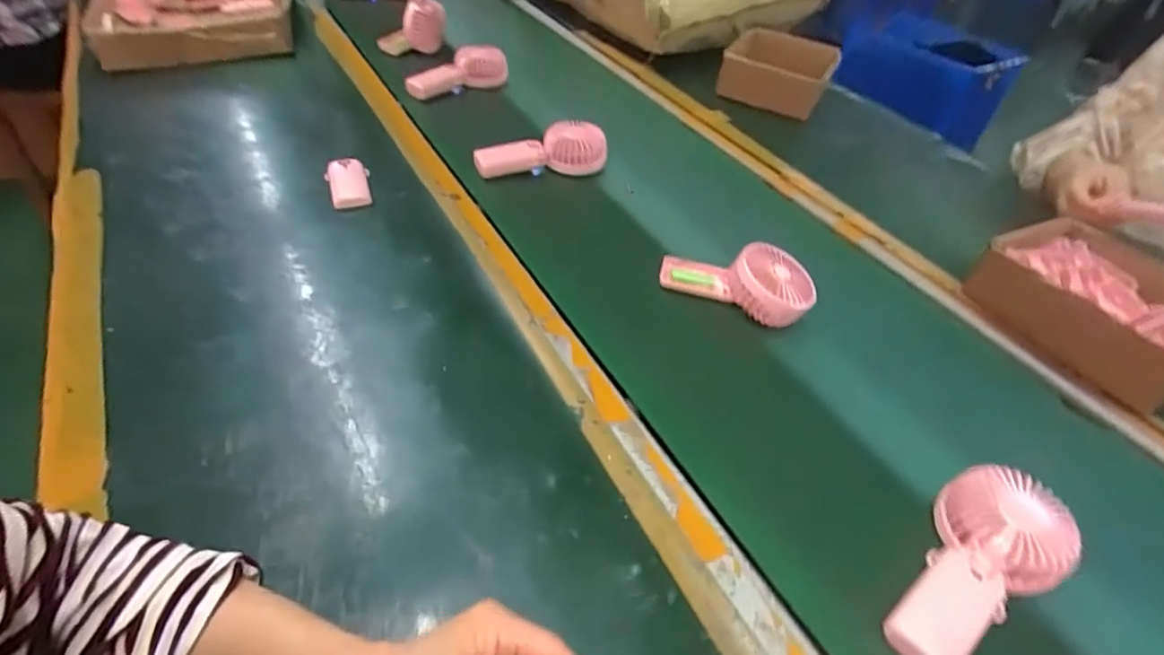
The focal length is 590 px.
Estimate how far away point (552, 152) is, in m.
0.77
